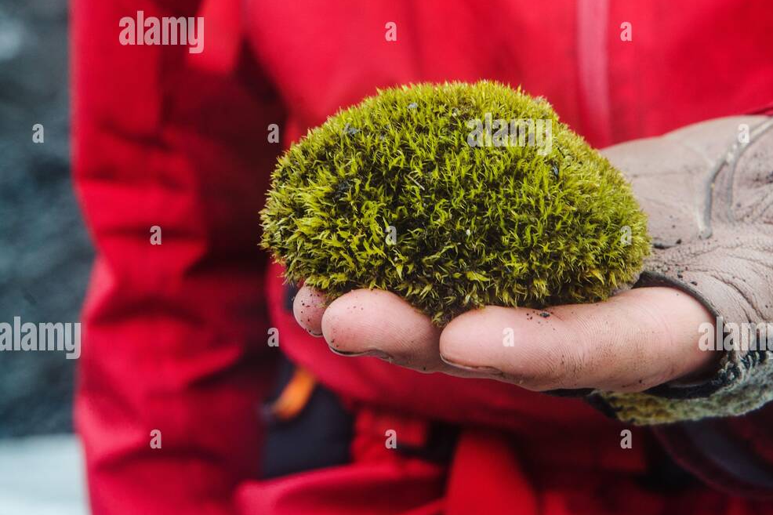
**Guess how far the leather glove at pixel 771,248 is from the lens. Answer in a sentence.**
The distance from the camera to the leather glove at pixel 771,248 is 27.1 centimetres.

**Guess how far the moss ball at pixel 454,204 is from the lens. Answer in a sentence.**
The distance from the camera to the moss ball at pixel 454,204 is 25.2 centimetres.

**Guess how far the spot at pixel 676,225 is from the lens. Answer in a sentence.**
The distance from the camera to the spot at pixel 676,225 is 28.8 centimetres.

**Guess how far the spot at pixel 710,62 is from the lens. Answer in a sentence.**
The distance from the camera to the spot at pixel 710,62 is 35.8 centimetres.

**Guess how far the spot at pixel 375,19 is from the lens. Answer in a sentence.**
The distance from the camera to the spot at pixel 375,19 is 38.8 centimetres.

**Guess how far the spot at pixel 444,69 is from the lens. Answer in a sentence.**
The distance from the camera to the spot at pixel 444,69 is 37.7 centimetres.

